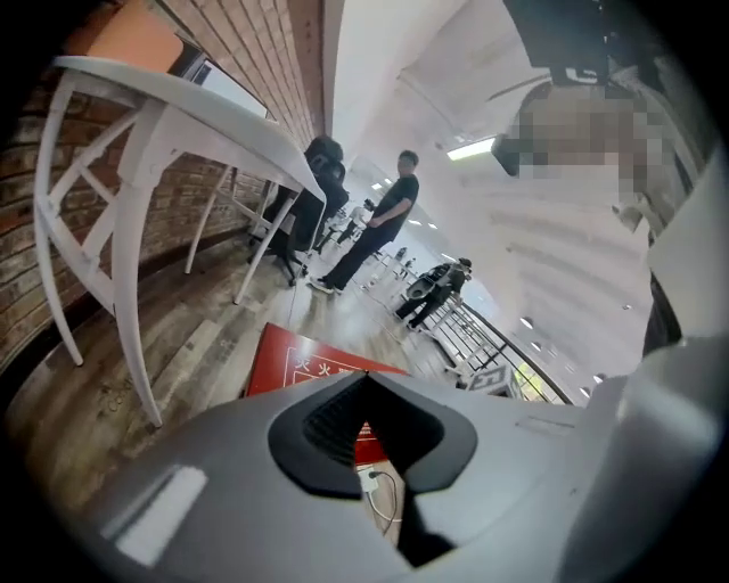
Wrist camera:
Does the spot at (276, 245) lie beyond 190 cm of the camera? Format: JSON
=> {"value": false}
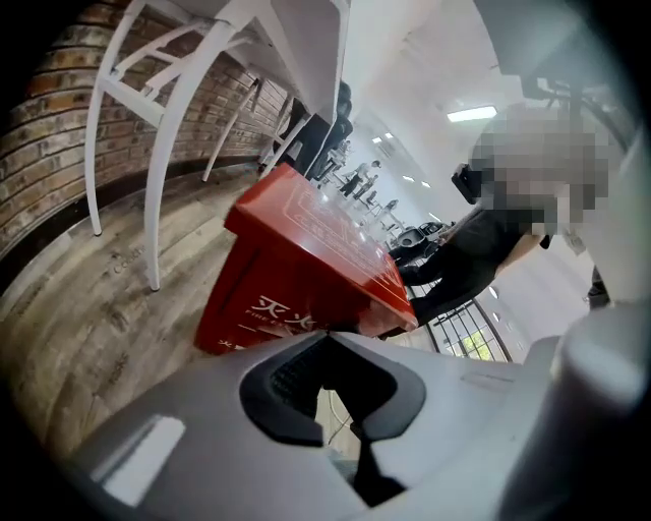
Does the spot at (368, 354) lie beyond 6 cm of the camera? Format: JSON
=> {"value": true}
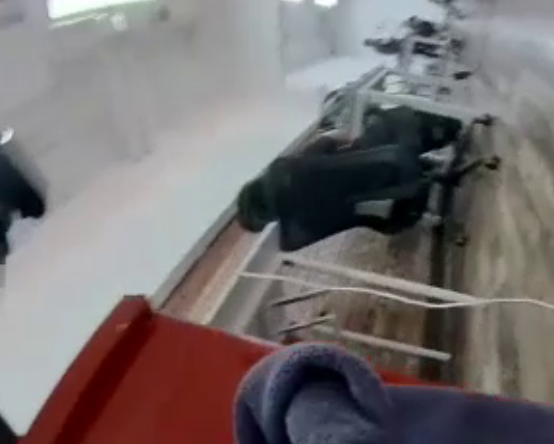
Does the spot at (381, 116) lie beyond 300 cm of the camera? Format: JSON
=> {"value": false}
